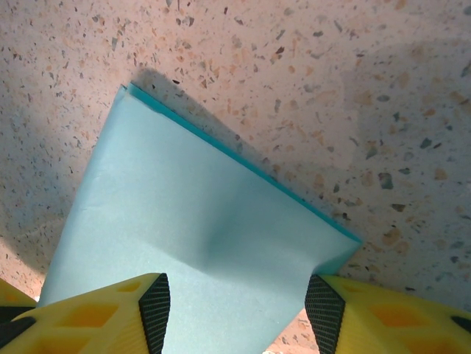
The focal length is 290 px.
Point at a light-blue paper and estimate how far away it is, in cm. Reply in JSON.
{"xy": [169, 203], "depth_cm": 10.6}
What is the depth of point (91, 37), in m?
0.108
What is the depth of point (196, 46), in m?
0.090
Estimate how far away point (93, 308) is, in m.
0.070
